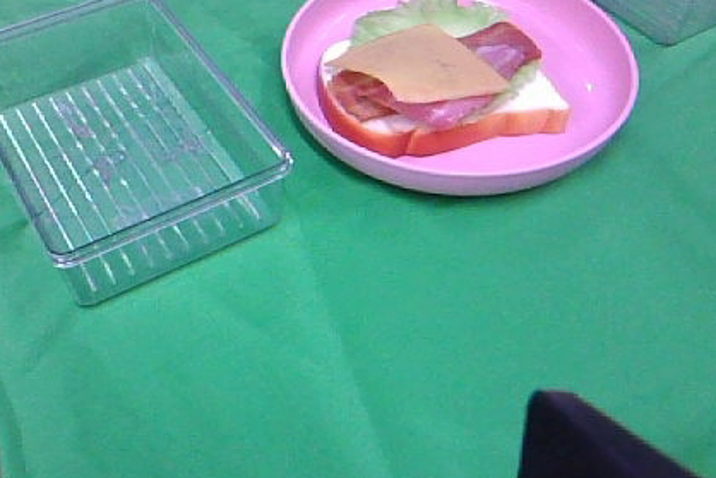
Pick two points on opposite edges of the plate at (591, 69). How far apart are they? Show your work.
Physical span ~ 20.7 cm
Opposite edges: (283, 74), (638, 74)
Span in the image = 638 - 283 = 355 px
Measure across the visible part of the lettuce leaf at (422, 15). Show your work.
Physical span ~ 9.2 cm
Opposite edges: (356, 21), (498, 9)
Span in the image = sqrt((498 - 356)**2 + (21 - 9)**2) = 143 px
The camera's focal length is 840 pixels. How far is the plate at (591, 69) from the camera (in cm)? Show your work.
Distance from the camera = focal length * physical span / span in the image = 840 * 20.7 / 355 = 49.0 cm
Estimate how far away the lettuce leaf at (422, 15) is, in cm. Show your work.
Distance from the camera = focal length * physical span / span in the image = 840 * 9.2 / 143 = 54.0 cm
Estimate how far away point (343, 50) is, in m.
0.534
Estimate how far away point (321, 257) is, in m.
0.455
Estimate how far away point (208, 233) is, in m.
0.447
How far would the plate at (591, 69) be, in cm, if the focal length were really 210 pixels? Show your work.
Distance from the camera = focal length * physical span / span in the image = 210 * 20.7 / 355 = 12.2 cm
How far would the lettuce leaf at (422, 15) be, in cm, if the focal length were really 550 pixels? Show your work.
Distance from the camera = focal length * physical span / span in the image = 550 * 9.2 / 143 = 35.4 cm
